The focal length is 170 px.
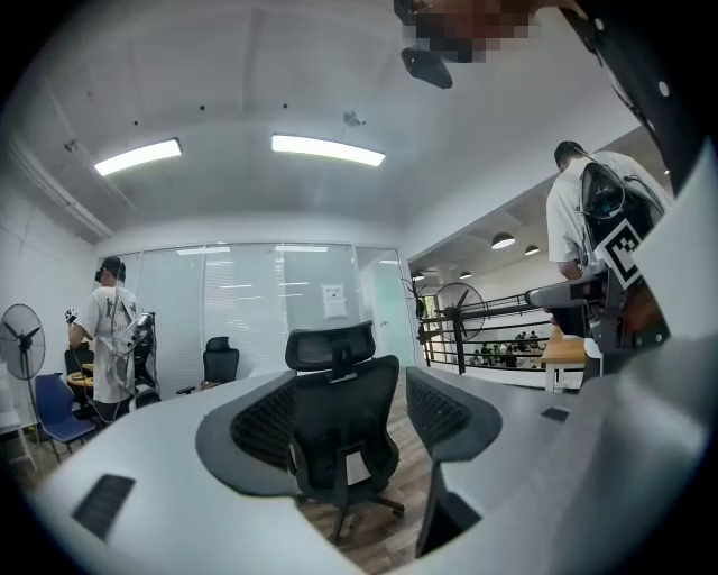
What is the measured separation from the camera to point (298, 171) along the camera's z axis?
2411 millimetres

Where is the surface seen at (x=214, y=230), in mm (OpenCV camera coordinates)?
(-2115, -856, 1983)

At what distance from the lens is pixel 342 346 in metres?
0.519

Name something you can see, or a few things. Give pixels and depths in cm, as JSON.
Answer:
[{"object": "chair", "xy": [343, 431], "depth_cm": 57.1}]

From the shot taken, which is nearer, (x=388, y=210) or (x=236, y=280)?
(x=236, y=280)

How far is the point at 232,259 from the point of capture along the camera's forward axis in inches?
79.97

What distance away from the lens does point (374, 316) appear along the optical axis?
280.3 cm

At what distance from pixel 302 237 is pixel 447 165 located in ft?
8.256

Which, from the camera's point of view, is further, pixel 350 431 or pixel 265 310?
pixel 265 310

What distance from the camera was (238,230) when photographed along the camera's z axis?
2.130 m

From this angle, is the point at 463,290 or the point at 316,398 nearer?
the point at 316,398

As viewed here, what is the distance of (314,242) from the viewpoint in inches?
100.19

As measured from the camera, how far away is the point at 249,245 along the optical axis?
85.13 inches

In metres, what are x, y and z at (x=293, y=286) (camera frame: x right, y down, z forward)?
(-0.918, -0.026, 2.300)

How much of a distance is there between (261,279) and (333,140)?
190.9 centimetres

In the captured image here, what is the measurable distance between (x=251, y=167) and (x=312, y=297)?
235.1 cm

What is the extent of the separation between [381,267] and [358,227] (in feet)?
2.787

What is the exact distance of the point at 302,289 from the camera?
2.343 meters
